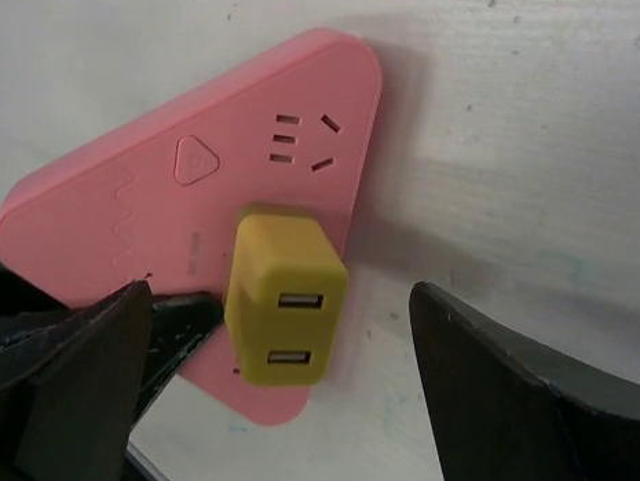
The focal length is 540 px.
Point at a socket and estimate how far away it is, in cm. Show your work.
Position in the image: (141, 203)
Opposite edges: (39, 287), (373, 116)
Size in the image = √((373 − 39)² + (287 − 116)²) = 375 px
Real size ≈ 11.9 cm
Distance from the camera = focal length × real size ÷ size in the image = 540 × 11.9 ÷ 375 = 17.1 cm
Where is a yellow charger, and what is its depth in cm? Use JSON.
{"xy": [288, 288], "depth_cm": 14.3}
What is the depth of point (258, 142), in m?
0.167
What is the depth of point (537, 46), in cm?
15.2
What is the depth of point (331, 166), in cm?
17.4
